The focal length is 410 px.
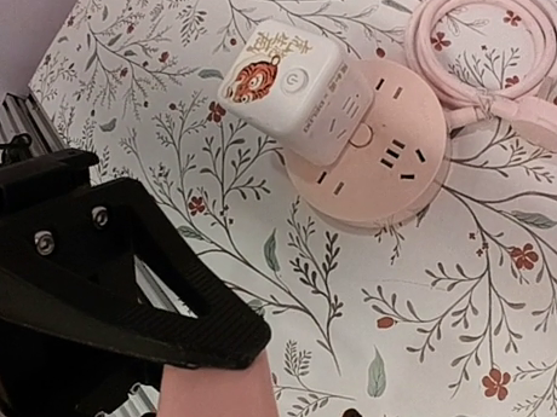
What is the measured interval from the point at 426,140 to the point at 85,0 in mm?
492

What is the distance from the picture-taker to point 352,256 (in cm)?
25.4

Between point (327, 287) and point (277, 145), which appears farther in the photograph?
point (277, 145)

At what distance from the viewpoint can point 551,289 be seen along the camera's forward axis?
0.195 metres

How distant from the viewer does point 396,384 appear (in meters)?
0.226

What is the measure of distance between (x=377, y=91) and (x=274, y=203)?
0.104 meters

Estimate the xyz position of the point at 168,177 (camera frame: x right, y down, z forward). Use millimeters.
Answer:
(-91, -27, 336)

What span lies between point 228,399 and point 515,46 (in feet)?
0.858

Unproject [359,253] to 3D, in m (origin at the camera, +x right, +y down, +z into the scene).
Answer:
(0.050, 0.027, 0.252)

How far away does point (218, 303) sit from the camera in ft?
0.317

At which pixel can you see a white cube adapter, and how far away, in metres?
[285,90], 0.190 metres

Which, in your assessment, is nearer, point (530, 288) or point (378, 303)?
point (530, 288)

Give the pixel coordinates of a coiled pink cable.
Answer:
(491, 40)

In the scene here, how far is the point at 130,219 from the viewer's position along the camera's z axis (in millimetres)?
123

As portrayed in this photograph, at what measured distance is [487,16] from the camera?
0.233 m

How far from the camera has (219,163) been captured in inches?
12.33

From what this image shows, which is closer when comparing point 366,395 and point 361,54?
point 366,395

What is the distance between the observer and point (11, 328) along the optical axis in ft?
0.356

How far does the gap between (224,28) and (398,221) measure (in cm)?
22.4
